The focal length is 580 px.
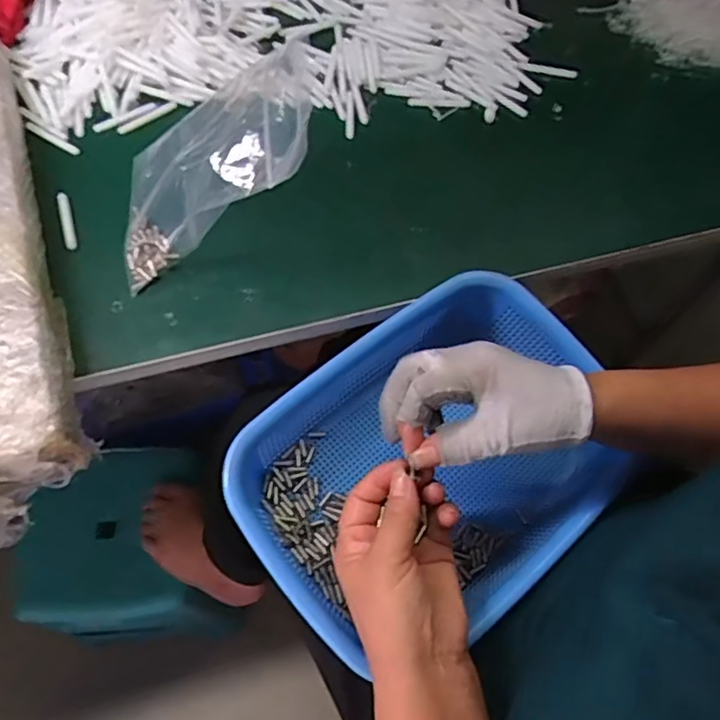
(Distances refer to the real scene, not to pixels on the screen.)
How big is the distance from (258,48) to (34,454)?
17.19 inches

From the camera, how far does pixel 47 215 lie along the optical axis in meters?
0.502

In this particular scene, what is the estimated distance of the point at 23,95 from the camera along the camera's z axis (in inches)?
21.82

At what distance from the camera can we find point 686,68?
0.594m

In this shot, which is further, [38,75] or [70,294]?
[38,75]

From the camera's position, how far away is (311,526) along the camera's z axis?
447mm

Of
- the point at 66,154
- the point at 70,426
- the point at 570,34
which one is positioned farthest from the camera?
the point at 570,34

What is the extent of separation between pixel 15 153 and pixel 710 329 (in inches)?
52.40

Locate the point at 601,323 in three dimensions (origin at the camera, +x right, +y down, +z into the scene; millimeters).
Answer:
(521, -77, 1244)

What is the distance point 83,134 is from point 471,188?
370mm

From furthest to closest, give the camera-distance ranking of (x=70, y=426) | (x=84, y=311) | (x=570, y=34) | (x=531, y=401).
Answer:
(x=570, y=34) > (x=84, y=311) > (x=70, y=426) > (x=531, y=401)

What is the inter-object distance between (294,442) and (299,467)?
20 mm

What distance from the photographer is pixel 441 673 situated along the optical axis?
0.325 meters

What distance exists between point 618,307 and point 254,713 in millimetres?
1020

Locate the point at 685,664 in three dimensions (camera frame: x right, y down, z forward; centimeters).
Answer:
(11.7, 10.9, 20.3)

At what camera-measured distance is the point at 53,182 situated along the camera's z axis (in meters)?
0.520

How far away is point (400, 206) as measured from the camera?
24.46 inches

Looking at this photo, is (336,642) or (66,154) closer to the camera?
(336,642)

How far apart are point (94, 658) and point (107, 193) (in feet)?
2.794

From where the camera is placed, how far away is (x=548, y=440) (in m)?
0.348

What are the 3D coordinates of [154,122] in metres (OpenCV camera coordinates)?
(-0.189, -0.219, 0.554)

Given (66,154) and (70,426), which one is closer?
(70,426)

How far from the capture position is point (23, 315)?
42.2cm
